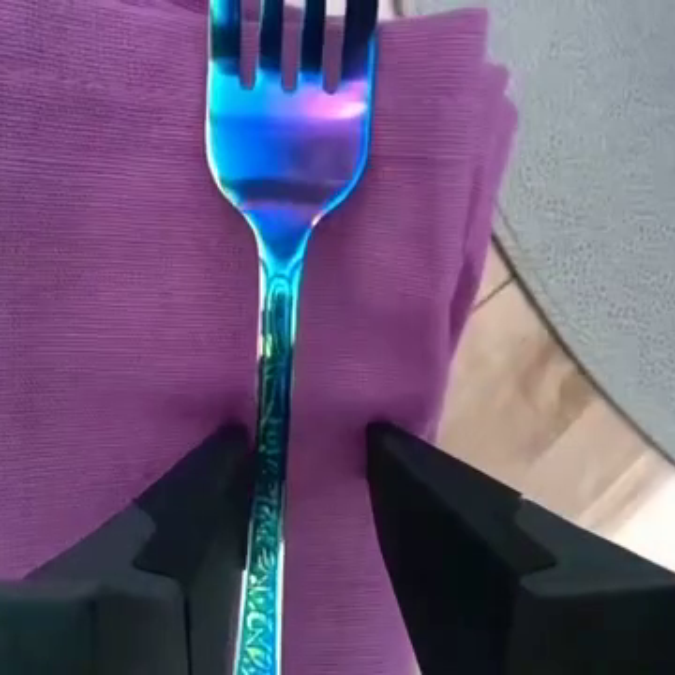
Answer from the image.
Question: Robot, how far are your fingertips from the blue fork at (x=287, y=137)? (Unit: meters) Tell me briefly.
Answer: Straight-line range from the fingertips to the blue fork at (x=287, y=137): 0.053 m.

